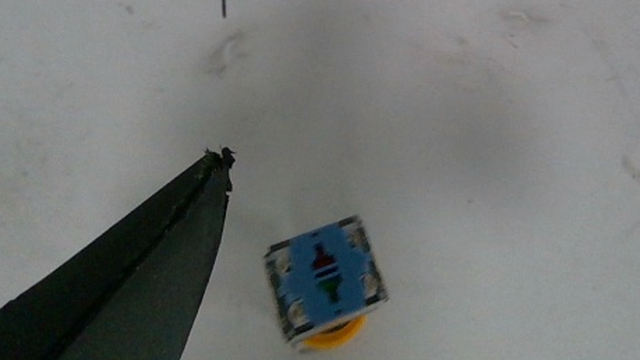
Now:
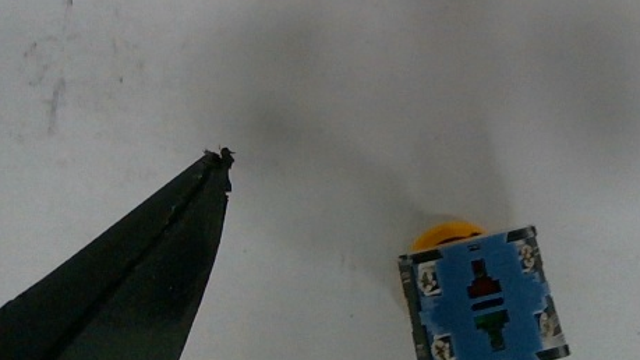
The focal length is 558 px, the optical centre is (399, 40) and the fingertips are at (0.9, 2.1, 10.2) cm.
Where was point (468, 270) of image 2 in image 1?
[311, 250]
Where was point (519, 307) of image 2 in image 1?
[349, 271]
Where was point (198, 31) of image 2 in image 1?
[96, 126]
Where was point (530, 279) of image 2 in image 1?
[356, 252]
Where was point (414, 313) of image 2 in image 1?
[276, 292]
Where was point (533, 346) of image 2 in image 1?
[360, 296]
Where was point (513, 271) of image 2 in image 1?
[344, 247]
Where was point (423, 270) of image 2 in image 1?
[279, 256]
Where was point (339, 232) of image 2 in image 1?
[224, 274]
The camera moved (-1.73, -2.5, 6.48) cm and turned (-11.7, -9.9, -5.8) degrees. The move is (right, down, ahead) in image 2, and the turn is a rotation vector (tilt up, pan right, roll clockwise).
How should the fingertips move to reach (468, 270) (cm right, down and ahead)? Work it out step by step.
Same point in image 1: (311, 250)
Lens distortion: small
With the camera's turn undone = (311, 250) rotated by (11.7, 9.9, 5.8) degrees = (396, 121)
Disparity in y = 121 − 270 = -149 px
Pixels from centre = 121 − 40 = 81 px
Depth = (focal length × move down − pixels from centre × move ahead) ÷ disparity = (558 × (-2.5) − 81 × 6.48) ÷ (-149) = (-1395 − 524.88) ÷ (-149) = -1919.88 ÷ (-149) = 12.9 cm
Right of the camera = (x − centre x) × depth ÷ focal length = (468 − 399) × 12.9 ÷ 558 = 1.6 cm
Down from the camera = (y − centre y) × depth ÷ focal length = (270 − 40) × 12.9 ÷ 558 = 5.3 cm
Offset = (right, down, depth) − fingertips = (1.6, 5.3, 12.9) − (0.9, 2.1, 10.2) = (0.7, 3.2, 2.7) cm
If I closed now, would that point be between the fingertips? no
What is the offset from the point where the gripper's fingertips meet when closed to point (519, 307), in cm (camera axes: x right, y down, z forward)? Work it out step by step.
Same point in image 1: (349, 271)
Lens distortion: small
With the camera's turn undone = (349, 271) rotated by (11.7, 9.9, 5.8) degrees = (430, 145)
Disparity in y = 145 − 307 = -162 px
Pixels from centre = 145 − 40 = 105 px
Depth = (focal length × move down − pixels from centre × move ahead) ÷ disparity = (558 × (-2.5) − 105 × 6.48) ÷ (-162) = (-1395 − 680.4) ÷ (-162) = -2075.4 ÷ (-162) = 12.8 cm
Right of the camera = (x − centre x) × depth ÷ focal length = (519 − 399) × 12.8 ÷ 558 = 2.8 cm
Down from the camera = (y − centre y) × depth ÷ focal length = (307 − 40) × 12.8 ÷ 558 = 6.1 cm
Offset = (right, down, depth) − fingertips = (2.8, 6.1, 12.8) − (0.9, 2.1, 10.2) = (1.9, 4.0, 2.6) cm
If I closed now, would that point be between the fingertips? no
